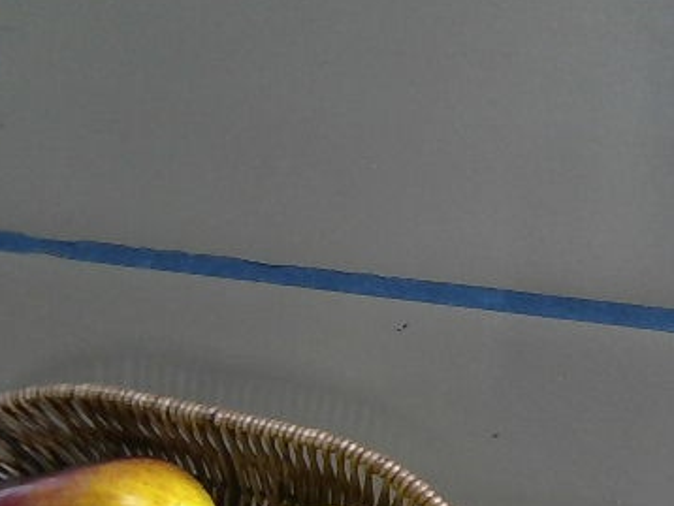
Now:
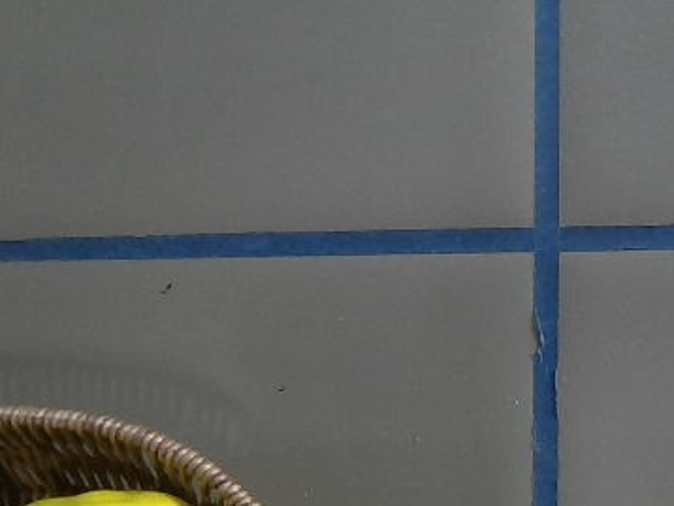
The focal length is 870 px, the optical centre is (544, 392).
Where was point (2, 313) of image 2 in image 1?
[247, 328]
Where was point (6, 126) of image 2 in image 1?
[278, 161]
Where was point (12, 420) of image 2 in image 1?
[264, 431]
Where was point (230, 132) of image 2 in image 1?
[482, 193]
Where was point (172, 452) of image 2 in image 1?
[407, 482]
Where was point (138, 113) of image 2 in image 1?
[400, 165]
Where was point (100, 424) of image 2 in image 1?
[345, 446]
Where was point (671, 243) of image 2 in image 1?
out of view
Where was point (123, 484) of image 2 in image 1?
[340, 503]
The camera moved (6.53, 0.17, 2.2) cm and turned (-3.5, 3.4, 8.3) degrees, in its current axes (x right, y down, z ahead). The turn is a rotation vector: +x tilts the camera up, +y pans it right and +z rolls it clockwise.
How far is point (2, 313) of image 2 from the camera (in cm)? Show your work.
Match in image 1: (247, 328)
Lens distortion: small
With the camera's turn undone = (247, 328) rotated by (3.5, -3.4, -8.3) degrees = (176, 321)
Disparity in x = 176 − 2 = 174 px
Pixels from centre = 176 − 544 = -368 px
Depth = (focal length × move right − pixels from centre × move ahead) / disparity = (870 × 6.53 − (-368) × 2.2) / 174 = (5681.1 − (-809.6)) / 174 = 6490.7 / 174 = 37.3 cm
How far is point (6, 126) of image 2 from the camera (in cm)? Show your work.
Match in image 1: (278, 161)
Lens distortion: small
With the camera's turn undone = (278, 161) rotated by (3.5, -3.4, -8.3) degrees = (179, 144)
Disparity in x = 179 − 6 = 173 px
Pixels from centre = 179 − 544 = -365 px
Depth = (focal length × move right − pixels from centre × move ahead) / disparity = (870 × 6.53 − (-365) × 2.2) / 173 = (5681.1 − (-803)) / 173 = 6484.1 / 173 = 37.5 cm
